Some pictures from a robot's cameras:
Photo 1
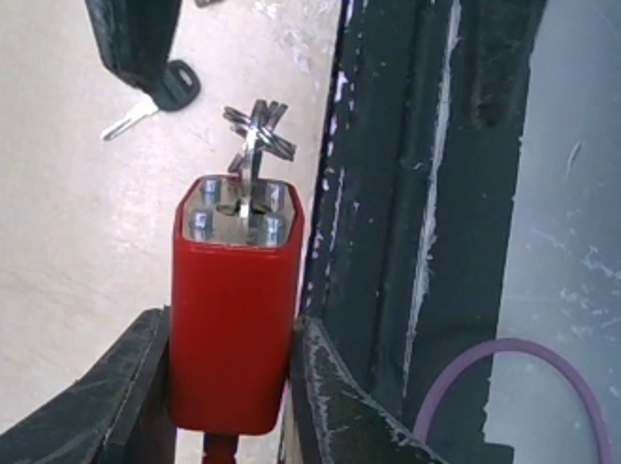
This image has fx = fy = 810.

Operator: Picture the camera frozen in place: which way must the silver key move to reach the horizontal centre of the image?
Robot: right
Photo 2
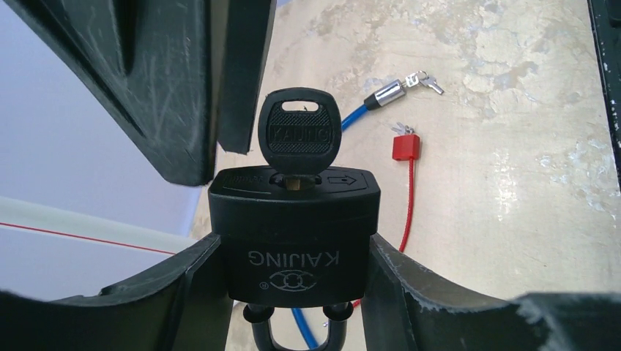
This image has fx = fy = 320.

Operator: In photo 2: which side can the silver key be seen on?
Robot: right
